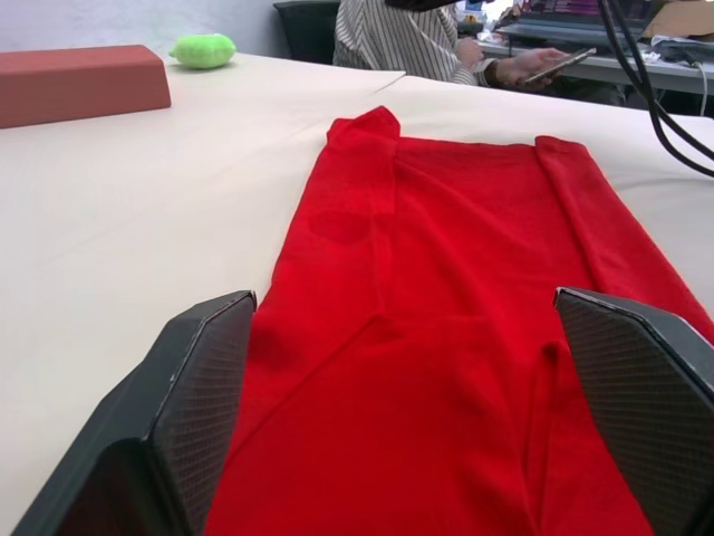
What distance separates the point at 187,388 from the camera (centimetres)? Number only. 6
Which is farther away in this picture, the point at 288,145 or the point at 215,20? point at 215,20
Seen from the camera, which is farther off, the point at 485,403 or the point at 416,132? point at 416,132
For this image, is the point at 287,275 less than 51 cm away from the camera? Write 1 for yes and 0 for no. 1
